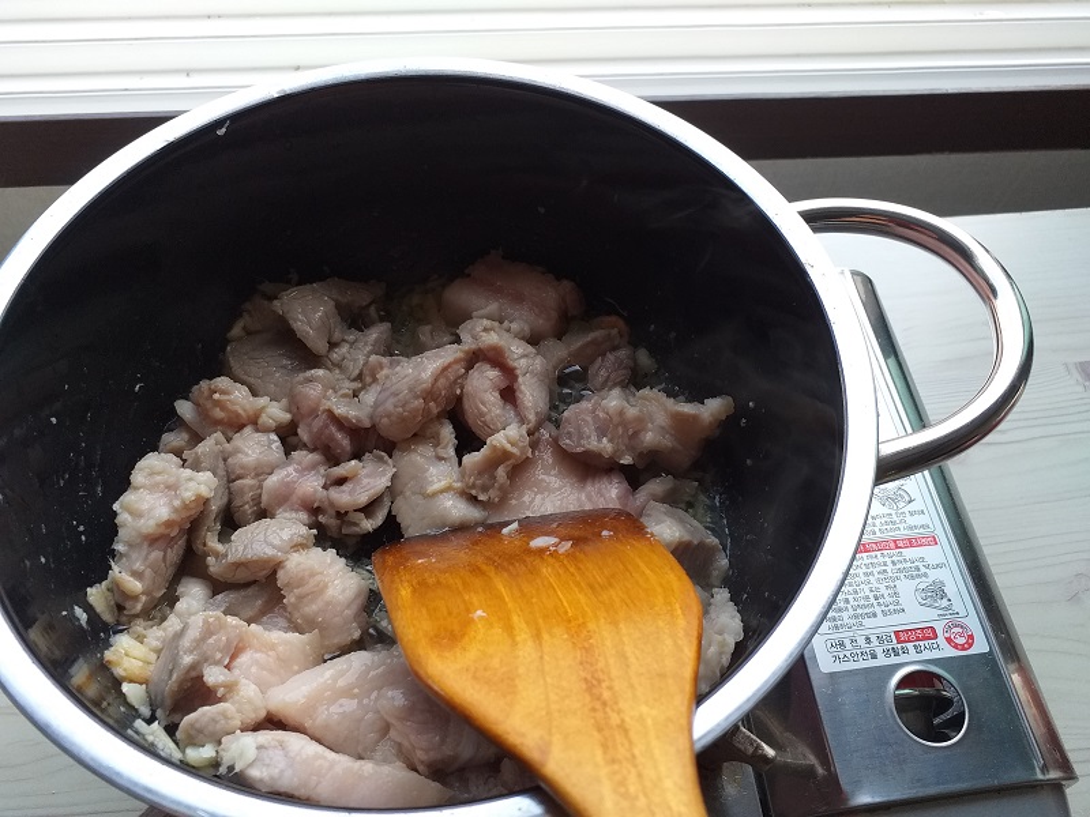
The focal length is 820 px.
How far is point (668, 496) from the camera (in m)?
0.328
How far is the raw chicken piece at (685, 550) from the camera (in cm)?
31.3
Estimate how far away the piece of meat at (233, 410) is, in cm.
32.5
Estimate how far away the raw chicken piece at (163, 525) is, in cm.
29.5
